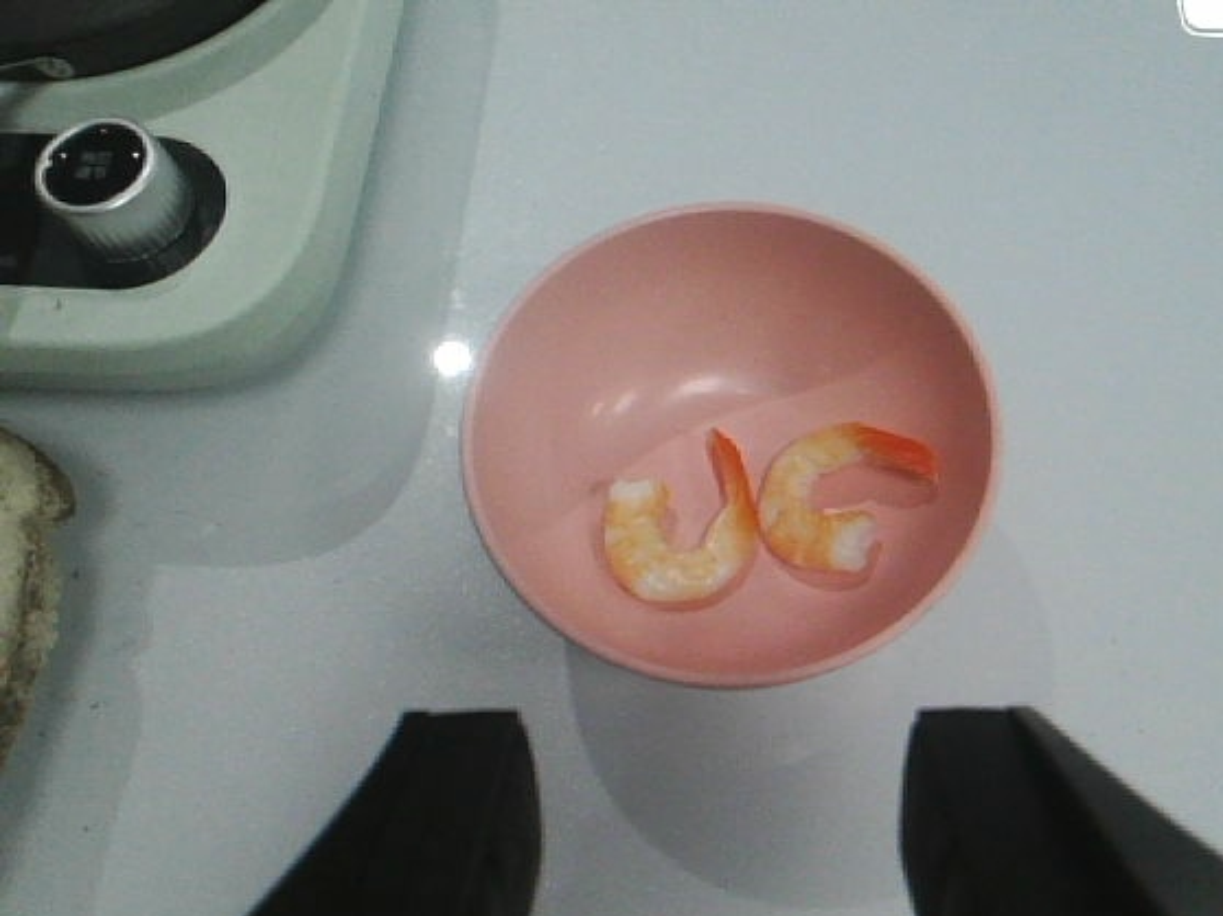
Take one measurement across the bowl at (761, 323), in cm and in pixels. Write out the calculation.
True span ≈ 13.6 cm
Edges: (463, 445), (998, 445)
Span in pixels = 998 - 463 = 535 px
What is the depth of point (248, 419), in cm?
34.6
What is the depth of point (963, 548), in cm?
25.9
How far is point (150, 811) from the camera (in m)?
0.298
